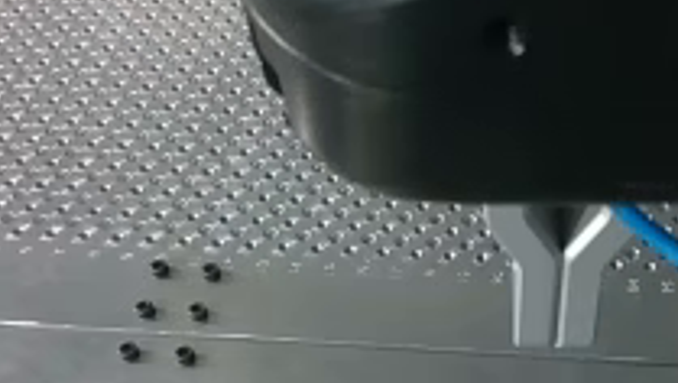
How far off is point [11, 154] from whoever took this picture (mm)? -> From where the picture was taken, point [11, 154] is about 681 millimeters away.
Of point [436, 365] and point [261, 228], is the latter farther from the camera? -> Yes
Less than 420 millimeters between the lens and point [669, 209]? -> No
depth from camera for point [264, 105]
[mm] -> The range from the camera to point [264, 105] is 697 millimeters.
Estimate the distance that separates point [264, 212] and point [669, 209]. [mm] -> The segment joining point [264, 212] and point [669, 209] has a length of 252 millimeters.
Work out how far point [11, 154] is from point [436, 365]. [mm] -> The direct distance between point [11, 154] and point [436, 365] works out to 324 millimeters.
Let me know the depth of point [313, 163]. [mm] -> Measured from the camera, point [313, 163] is 651 millimeters away.
